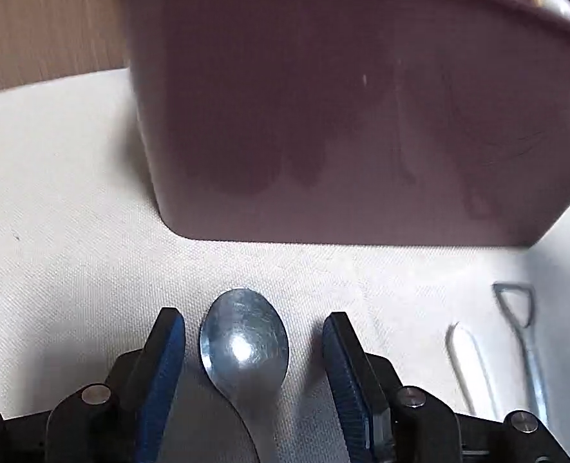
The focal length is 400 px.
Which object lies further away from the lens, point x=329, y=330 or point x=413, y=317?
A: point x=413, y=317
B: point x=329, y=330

A

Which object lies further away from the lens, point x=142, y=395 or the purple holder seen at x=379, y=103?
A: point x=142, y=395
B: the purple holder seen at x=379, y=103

B

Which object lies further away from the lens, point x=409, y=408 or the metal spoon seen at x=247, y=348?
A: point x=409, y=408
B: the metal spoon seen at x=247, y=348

B

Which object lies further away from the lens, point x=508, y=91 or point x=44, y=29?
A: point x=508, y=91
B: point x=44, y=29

B

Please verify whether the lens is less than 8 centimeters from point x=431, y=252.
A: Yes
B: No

B

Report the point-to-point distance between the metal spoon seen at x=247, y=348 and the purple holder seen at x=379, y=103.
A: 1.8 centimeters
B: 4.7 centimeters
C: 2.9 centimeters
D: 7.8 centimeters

D

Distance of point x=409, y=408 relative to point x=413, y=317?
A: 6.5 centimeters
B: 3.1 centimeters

A

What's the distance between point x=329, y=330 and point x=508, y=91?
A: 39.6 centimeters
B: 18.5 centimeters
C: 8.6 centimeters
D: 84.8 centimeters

C

